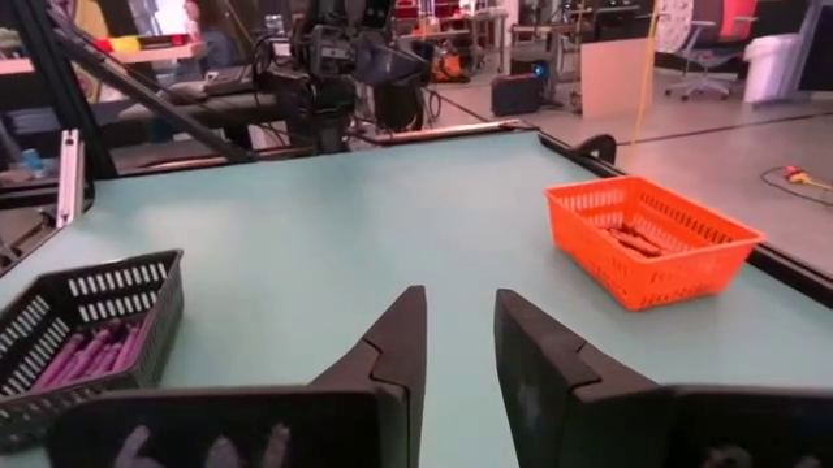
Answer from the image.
<question>How distant is the thin purple crayon seen at (56, 365) from the gripper fingertips? I need it in cm.</question>
<answer>35.4</answer>
<question>so is the slatted orange bin seen at (629, 208) left of the tool tip or what
Return a boolean.</question>
<answer>false</answer>
<question>What forward distance along the tool axis separates the fingertips from the black slotted bin seen at (128, 287)? I need it in cm.</question>
<answer>23.1</answer>
<question>From the wrist camera, does the black slotted bin seen at (128, 287) show up left or right of the gripper?</question>
<answer>left</answer>
<question>Report the depth value at the slatted orange bin seen at (629, 208). I need it in cm.</question>
<answer>43.9</answer>
